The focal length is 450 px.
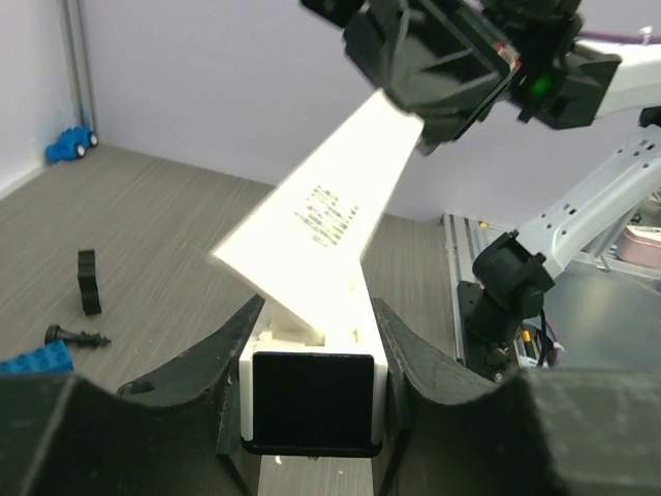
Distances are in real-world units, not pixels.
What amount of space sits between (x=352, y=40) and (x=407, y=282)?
46.3 cm

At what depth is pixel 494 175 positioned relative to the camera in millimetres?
818

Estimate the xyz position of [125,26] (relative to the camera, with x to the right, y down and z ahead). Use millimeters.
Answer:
(-354, -382, 758)

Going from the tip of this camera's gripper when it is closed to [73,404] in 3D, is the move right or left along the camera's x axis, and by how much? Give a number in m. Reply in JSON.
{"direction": "left", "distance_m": 0.016}

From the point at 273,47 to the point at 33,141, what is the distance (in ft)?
1.45

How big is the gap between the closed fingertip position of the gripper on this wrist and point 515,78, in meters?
0.29

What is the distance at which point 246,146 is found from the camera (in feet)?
2.76

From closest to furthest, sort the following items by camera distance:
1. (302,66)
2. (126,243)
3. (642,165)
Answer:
(642,165)
(126,243)
(302,66)

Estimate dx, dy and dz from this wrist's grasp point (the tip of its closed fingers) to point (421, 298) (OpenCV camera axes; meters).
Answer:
(0.143, 0.057, 0.525)

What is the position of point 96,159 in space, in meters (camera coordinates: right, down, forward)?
(-0.431, -0.162, 0.809)

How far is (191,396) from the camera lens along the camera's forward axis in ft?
0.21

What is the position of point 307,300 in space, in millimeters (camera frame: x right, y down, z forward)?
(-5, 12, 103)

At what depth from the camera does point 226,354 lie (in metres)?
0.09

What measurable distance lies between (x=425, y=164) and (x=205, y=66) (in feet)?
1.41

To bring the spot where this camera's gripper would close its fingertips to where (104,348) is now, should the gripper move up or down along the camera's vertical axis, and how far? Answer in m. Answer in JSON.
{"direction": "down", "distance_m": 0.095}

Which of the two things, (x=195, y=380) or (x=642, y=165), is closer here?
(x=195, y=380)

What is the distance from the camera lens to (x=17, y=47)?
2.203ft

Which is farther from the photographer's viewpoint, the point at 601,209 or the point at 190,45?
the point at 190,45

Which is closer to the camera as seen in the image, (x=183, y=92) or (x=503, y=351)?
(x=503, y=351)

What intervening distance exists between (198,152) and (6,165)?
1.032 ft

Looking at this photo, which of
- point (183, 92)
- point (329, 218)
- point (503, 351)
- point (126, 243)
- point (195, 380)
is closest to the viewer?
point (195, 380)

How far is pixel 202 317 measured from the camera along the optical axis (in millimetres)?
562

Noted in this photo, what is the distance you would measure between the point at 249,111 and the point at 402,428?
0.80 meters

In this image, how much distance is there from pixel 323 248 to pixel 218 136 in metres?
0.78

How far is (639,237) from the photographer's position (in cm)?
84.4

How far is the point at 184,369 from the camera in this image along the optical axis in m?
0.08

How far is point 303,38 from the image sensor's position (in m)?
0.73
